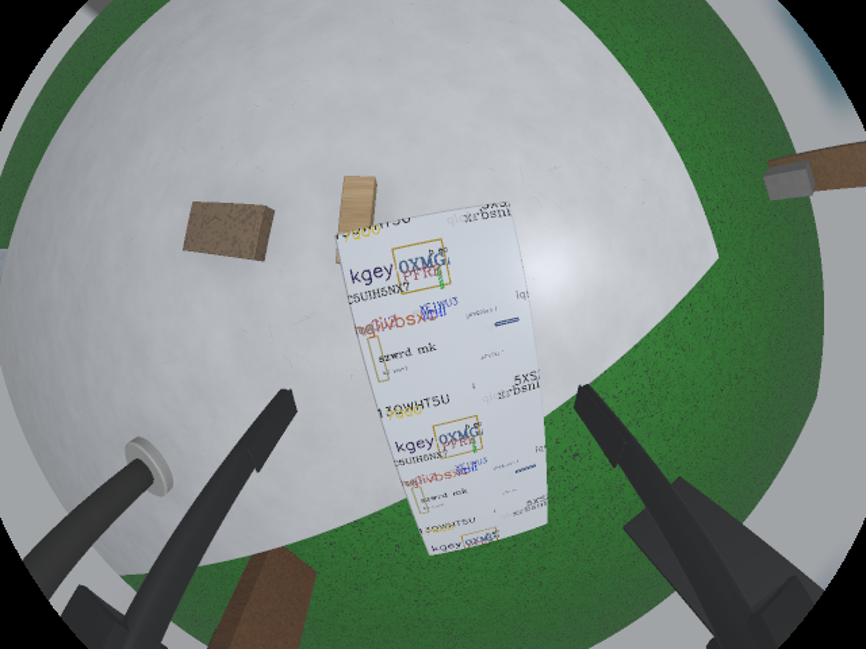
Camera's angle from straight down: 9°
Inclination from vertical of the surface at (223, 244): 90°
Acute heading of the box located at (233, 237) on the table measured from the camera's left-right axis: 11°
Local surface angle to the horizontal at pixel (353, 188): 0°
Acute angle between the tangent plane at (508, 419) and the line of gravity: 90°
